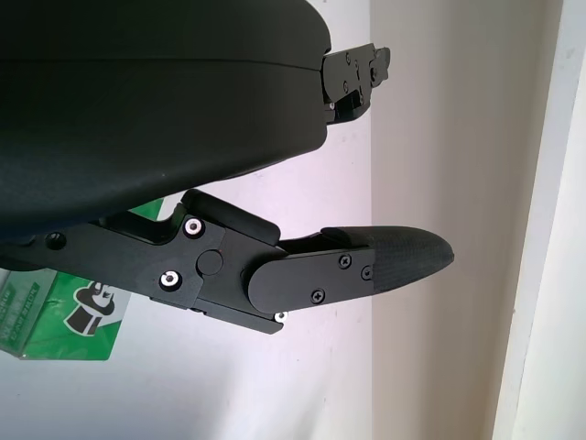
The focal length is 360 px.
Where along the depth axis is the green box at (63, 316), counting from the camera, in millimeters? 100 mm.
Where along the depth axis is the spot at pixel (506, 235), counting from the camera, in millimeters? 317 mm.
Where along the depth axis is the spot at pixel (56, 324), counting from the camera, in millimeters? 99 mm.
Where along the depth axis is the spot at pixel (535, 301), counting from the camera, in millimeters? 313 mm.
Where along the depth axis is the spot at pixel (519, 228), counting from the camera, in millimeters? 308 mm.
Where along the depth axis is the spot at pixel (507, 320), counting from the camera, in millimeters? 341 mm.
